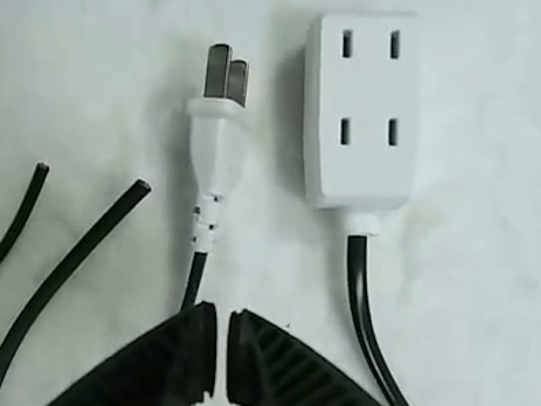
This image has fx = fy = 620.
- What's the range from the camera to the white four-slot outlet block seen at (358, 110)?
1) 74 mm
2) 108 mm
3) 158 mm
4) 230 mm
- 3
- Tell me the distance from the viewpoint to the surface at (65, 340).
1) 175 mm
2) 109 mm
3) 68 mm
- 1
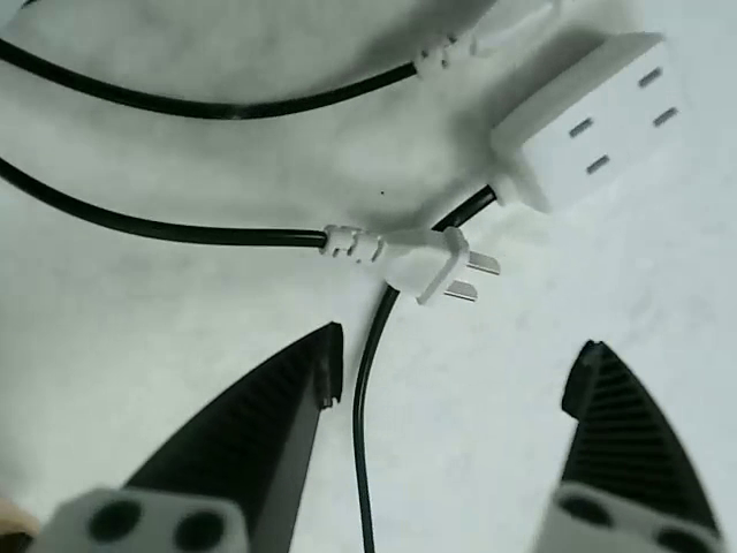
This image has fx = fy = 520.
- What's the range from the camera to the table seen at (116, 334)?
1) 276 mm
2) 497 mm
3) 153 mm
4) 85 mm
- 3
- Tell me the distance from the viewpoint to the boxy white socket seen at (593, 121).
1) 93 mm
2) 140 mm
3) 62 mm
4) 211 mm
- 2
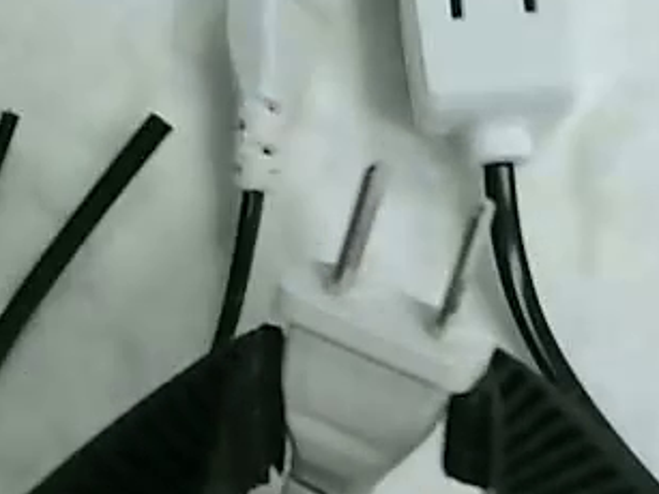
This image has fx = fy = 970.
- What's the range from the camera to the white plug seen at (355, 342)?
1) 122 mm
2) 77 mm
- 1
- Tell me the distance from the viewpoint to the surface at (194, 48).
1) 107 mm
2) 318 mm
3) 184 mm
4) 548 mm
- 3
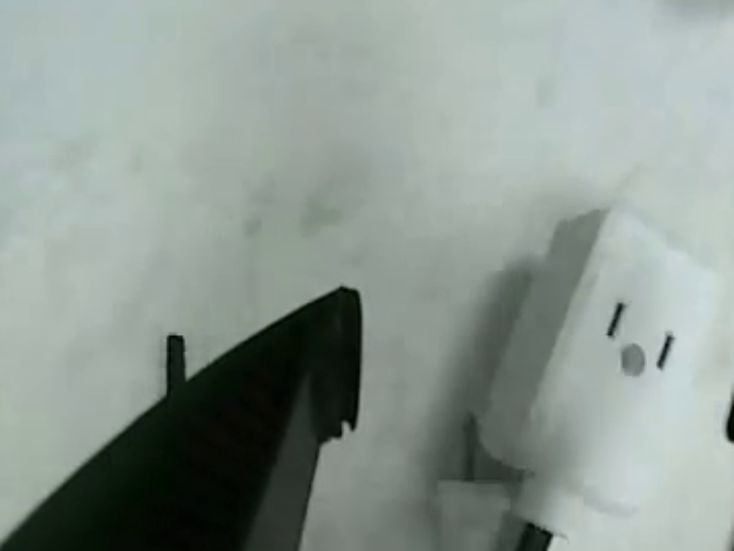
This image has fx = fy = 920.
- What's the range from the camera to the small white plastic socket block seen at (619, 358)?
1) 115 mm
2) 172 mm
- 2
- Tell me the distance from the viewpoint to the surface at (722, 493).
1) 178 mm
2) 274 mm
3) 116 mm
- 1
